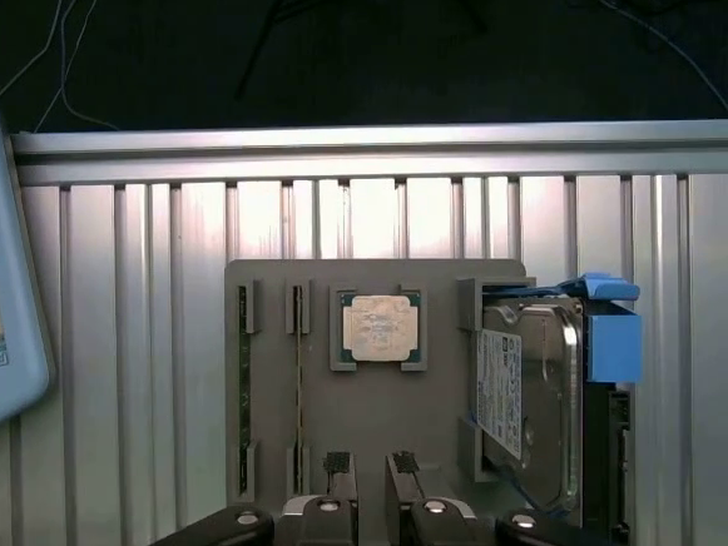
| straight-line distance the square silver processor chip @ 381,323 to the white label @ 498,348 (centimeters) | 7.8 |
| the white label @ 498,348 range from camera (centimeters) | 27.5 |
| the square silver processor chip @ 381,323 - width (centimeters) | 4.8 |
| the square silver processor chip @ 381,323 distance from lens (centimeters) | 32.3 |
